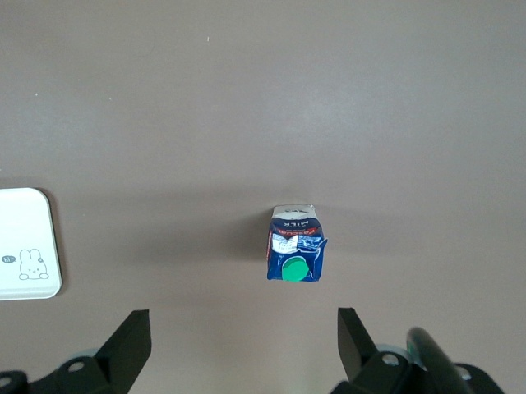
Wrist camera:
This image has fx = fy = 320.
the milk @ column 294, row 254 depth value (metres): 0.398
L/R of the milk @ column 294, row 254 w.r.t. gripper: right
